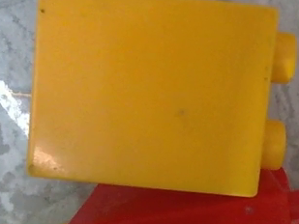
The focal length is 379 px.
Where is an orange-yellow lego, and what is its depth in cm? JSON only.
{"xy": [150, 92], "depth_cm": 6.1}
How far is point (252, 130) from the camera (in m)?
0.062
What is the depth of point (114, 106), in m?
0.061
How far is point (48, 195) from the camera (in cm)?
9.4
